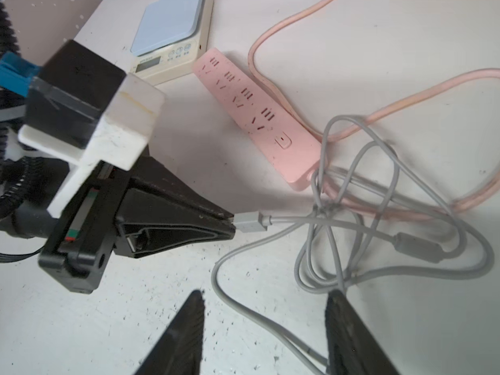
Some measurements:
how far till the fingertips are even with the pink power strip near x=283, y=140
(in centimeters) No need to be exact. 17
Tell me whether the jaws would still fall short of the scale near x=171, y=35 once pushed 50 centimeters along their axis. no
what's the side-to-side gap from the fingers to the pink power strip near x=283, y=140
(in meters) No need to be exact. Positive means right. 0.02
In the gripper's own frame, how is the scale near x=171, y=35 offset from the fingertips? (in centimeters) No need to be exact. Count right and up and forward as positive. [-14, 5, 38]
